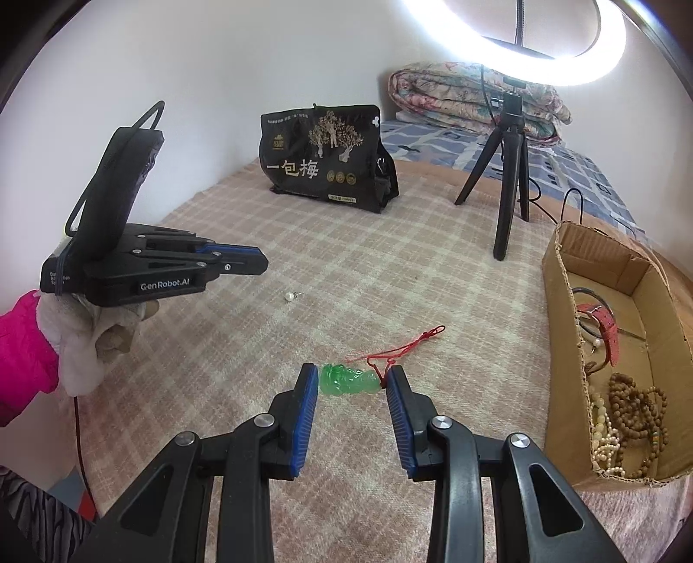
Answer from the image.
quick check: the point at (399, 481) or the point at (197, 140) closer to cam? the point at (399, 481)
For my depth test, please say which of the point at (483, 290) and the point at (142, 218) is the farther object. the point at (142, 218)
how far apart the point at (515, 346) and the point at (136, 354) 15.0 inches
Distance of the point at (515, 346) from the lens? 7.6 inches
How far back from the lens is the point at (136, 354)? 8.8 inches
